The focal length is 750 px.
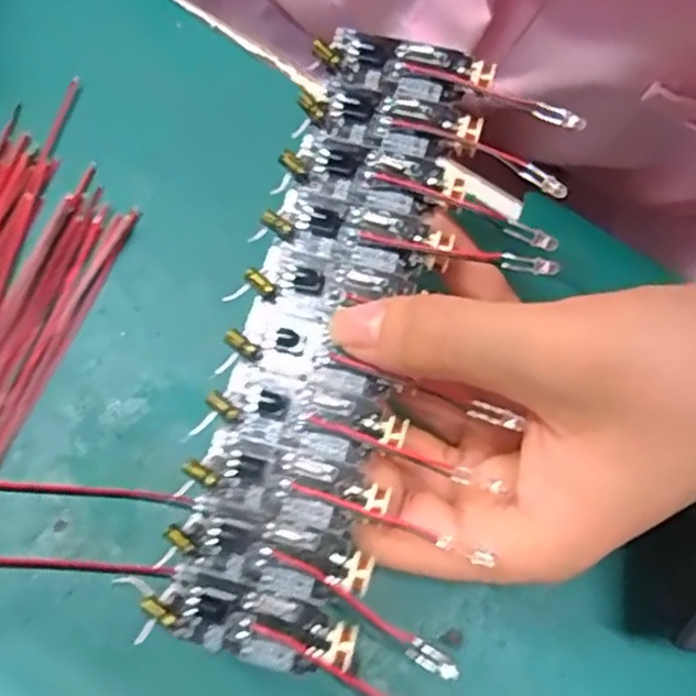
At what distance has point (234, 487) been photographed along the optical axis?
0.569 feet

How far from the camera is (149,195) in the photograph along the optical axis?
245 mm

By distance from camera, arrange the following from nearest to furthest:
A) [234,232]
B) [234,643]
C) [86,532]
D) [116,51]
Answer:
[234,643]
[86,532]
[234,232]
[116,51]

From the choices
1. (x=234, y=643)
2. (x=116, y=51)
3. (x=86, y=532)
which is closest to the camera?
(x=234, y=643)

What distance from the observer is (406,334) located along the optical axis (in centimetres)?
16.0

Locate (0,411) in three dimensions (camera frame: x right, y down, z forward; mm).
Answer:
(-101, 18, 218)

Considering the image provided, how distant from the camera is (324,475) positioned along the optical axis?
0.174 metres

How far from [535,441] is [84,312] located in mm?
143

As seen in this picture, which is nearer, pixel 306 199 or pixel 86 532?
pixel 306 199

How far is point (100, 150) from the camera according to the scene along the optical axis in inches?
9.86

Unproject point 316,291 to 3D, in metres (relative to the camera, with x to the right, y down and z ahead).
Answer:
(-0.008, -0.014, 0.184)

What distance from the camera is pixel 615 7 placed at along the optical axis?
0.201m

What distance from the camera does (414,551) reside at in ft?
0.566

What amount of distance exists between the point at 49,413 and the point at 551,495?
0.475 ft

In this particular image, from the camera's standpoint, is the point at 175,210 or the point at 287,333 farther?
the point at 175,210

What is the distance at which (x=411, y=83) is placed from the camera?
0.638 feet

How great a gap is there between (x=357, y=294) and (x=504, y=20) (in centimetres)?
10.8

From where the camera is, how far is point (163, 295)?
23.3 centimetres

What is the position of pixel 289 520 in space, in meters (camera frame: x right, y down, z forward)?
(-0.014, 0.040, 0.172)

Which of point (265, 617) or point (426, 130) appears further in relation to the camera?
point (426, 130)

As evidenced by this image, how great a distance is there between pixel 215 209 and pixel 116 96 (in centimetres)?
6.0

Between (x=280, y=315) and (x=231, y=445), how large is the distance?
34mm

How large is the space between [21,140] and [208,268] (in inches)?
3.14
